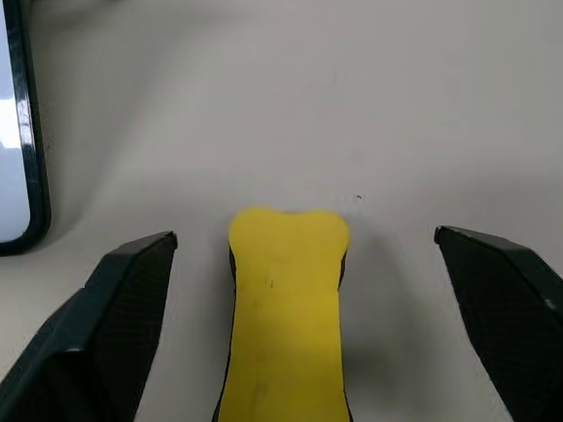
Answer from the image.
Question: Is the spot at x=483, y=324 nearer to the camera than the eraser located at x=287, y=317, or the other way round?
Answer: The spot at x=483, y=324

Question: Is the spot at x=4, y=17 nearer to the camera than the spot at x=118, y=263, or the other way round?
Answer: The spot at x=118, y=263

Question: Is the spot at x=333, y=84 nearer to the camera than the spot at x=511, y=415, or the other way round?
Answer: The spot at x=511, y=415

